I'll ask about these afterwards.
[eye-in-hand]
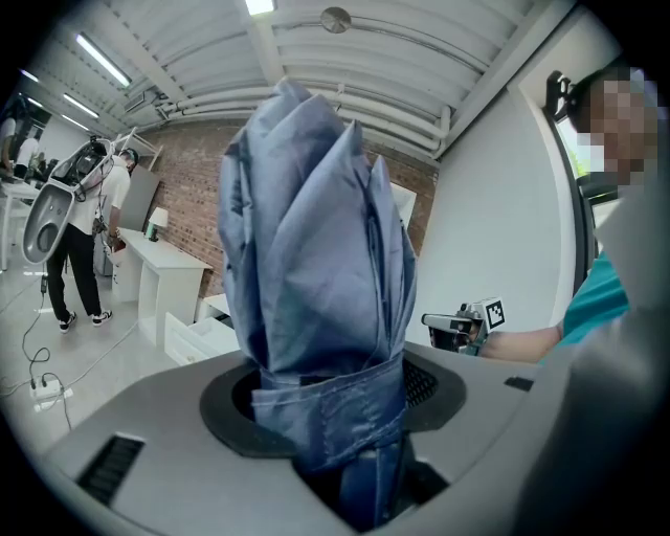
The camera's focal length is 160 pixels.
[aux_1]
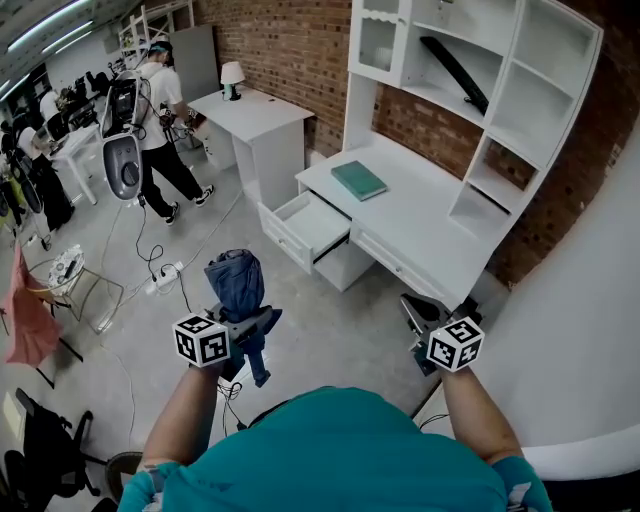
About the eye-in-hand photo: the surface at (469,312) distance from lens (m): 0.278
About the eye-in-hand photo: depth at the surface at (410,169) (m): 1.412
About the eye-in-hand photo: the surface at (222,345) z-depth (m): 0.718
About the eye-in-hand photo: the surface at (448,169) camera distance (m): 1.228
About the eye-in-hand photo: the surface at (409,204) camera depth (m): 1.122
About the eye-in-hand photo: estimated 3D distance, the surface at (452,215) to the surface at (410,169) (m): 0.719
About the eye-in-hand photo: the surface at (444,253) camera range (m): 1.054
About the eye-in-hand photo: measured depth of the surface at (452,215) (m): 1.062
